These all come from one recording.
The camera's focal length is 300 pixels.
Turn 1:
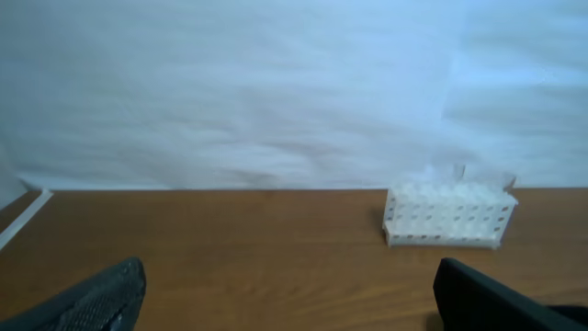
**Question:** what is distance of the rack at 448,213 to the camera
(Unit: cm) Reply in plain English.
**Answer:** Roughly 45.9 cm.

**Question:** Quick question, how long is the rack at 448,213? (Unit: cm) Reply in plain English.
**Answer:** I'd say 18.6 cm.

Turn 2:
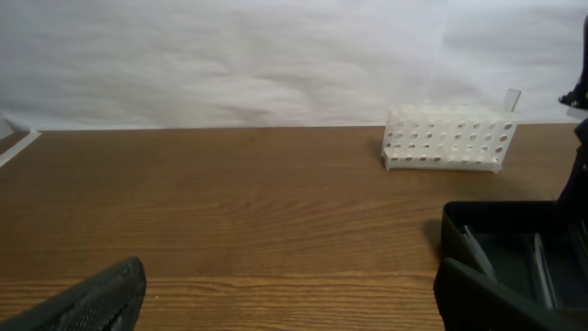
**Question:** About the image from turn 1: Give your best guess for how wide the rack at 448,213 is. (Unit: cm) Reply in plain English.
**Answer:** 9.9 cm or so.

